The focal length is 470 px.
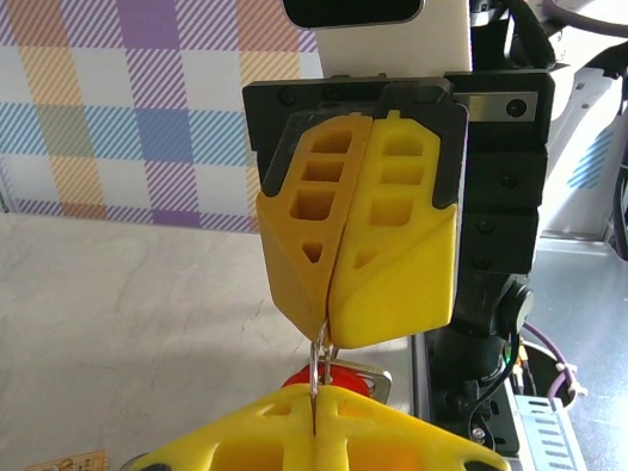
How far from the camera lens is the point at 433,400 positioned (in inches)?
16.50

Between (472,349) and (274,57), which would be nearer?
(472,349)

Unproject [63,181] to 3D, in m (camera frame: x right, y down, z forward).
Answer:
(-0.441, -0.095, 0.819)

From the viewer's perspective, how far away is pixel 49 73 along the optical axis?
726mm

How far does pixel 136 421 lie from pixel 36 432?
0.084 metres

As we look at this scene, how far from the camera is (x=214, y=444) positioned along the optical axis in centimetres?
7.0

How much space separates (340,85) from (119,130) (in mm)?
695

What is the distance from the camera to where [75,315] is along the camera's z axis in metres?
0.538

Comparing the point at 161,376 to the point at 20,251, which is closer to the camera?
the point at 161,376

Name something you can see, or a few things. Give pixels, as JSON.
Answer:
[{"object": "keyring", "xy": [316, 355]}]

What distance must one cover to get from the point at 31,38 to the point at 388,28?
0.754m

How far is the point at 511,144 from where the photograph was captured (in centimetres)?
15.2

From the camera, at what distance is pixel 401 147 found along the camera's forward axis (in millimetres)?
127

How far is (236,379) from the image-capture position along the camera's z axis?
455 mm

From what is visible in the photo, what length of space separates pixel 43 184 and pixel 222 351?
0.555 meters

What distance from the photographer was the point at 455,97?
0.152 metres

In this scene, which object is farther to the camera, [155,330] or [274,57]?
[274,57]

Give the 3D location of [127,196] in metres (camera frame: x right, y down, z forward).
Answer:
(-0.326, -0.069, 0.814)
